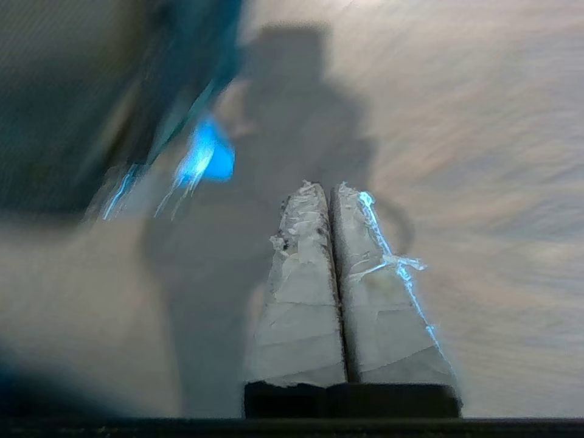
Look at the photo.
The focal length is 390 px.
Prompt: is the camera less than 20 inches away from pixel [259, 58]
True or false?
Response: true

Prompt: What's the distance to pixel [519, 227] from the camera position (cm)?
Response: I'd say 31.7 centimetres.

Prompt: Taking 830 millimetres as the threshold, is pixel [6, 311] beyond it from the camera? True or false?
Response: false

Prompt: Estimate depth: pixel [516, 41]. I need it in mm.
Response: I'd estimate 249 millimetres.

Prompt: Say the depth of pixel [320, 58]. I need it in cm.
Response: Depth: 26.4 centimetres.

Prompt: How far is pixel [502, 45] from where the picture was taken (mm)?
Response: Close to 251 millimetres.

